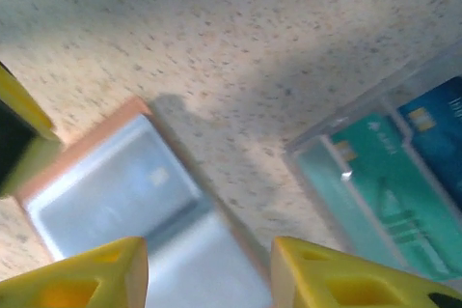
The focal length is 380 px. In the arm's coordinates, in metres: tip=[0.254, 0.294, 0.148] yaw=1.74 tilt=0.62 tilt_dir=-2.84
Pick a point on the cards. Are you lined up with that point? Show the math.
Cards: at (395, 213)
Where the gripper would land if lowered vertically: (230, 207)
Gap right in the picture ≈ 0.084 m
Gap up in the picture ≈ 0.000 m
Picture right, in the arm's axes = (cos(yaw), sin(yaw)) = (cos(1.74), sin(1.74)) = (-0.168, 0.986)
Picture up, in the arm's axes = (-sin(yaw), cos(yaw)) = (-0.986, -0.168)
Move = gap right × picture right + gap up × picture up = 0.084 × (-0.168, 0.986) + 0.000 × (-0.986, -0.168) = (-0.014, 0.083) m
New position = tip + move = (0.254, 0.294) + (-0.014, 0.083) = (0.240, 0.377) m
Length of the move = √((-0.014)² + 0.083²) = 0.084 m
Lined up (within 0.02 m)? 0.084 ≥ 0.02, so no
